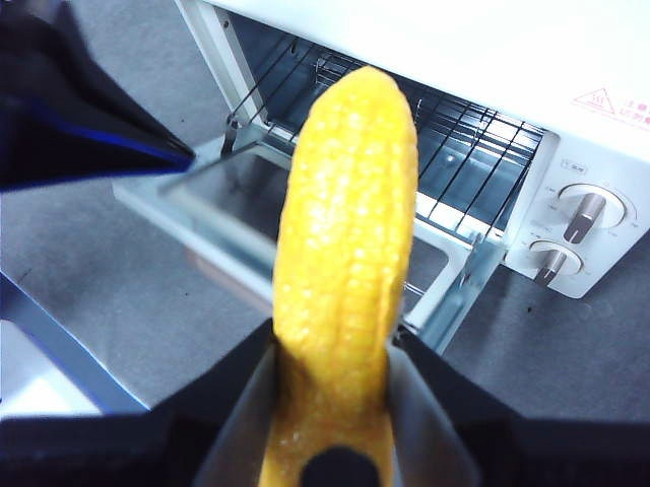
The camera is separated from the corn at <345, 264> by 10.6 centimeters.
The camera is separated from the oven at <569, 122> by 23.6 centimeters.
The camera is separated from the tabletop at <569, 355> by 38.0 centimeters.
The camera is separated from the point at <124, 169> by 19.8 centimeters.
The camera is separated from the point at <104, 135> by 18.1 centimeters.
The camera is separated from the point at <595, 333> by 38.5 centimeters.
